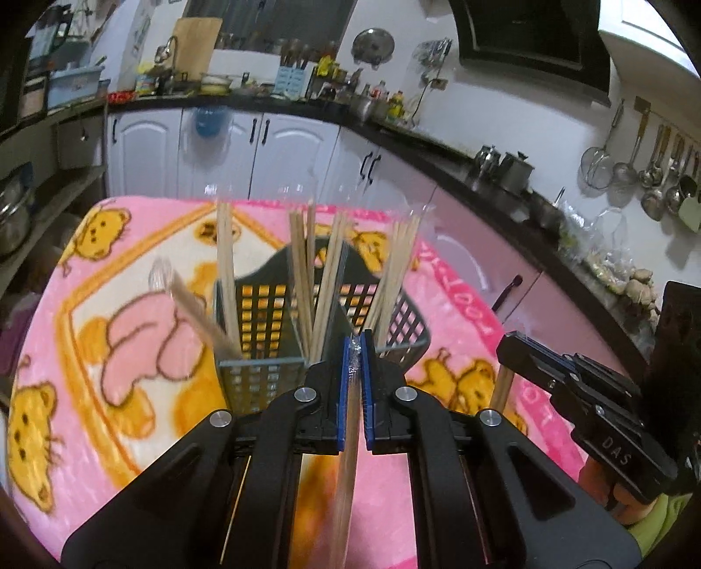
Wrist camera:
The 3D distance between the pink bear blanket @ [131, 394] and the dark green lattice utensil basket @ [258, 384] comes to 6.4 in.
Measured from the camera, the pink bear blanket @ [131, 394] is 7.5 in away.
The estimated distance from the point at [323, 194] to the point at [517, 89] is 47.6 in.
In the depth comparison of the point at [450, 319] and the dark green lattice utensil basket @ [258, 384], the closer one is the dark green lattice utensil basket @ [258, 384].
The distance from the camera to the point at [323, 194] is 58.3 in.
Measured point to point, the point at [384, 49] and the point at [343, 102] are 23.5 in apart.
